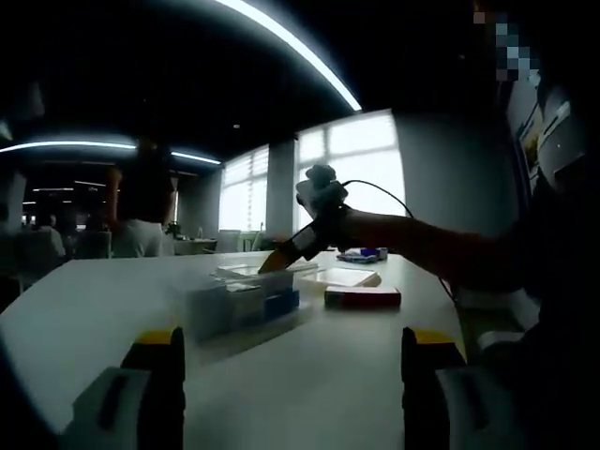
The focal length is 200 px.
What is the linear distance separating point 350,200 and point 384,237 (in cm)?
231.5

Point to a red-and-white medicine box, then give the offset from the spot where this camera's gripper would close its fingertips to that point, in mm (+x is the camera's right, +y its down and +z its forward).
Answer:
[362, 297], offset (123, 61, 213)

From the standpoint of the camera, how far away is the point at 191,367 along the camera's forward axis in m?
0.136

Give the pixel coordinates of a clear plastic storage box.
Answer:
(221, 305)

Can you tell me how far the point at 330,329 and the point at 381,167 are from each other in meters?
2.411

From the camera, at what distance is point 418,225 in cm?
27.3

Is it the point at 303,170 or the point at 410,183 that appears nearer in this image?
the point at 410,183

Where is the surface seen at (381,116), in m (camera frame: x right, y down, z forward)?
(1.139, -1.621, 2.135)

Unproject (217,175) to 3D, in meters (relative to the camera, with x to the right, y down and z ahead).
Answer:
(-1.946, -1.488, 4.398)

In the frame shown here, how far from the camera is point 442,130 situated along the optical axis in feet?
5.356

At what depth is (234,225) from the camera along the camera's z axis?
3969 millimetres

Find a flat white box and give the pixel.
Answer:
(344,277)

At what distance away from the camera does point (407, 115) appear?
189.9 cm

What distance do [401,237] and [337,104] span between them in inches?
118.91

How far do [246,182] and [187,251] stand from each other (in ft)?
5.763

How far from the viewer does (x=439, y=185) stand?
1744 millimetres

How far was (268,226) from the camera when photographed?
10.864 feet

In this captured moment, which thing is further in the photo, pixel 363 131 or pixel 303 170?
pixel 303 170

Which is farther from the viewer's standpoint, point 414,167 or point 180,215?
point 180,215

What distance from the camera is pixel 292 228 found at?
2978mm
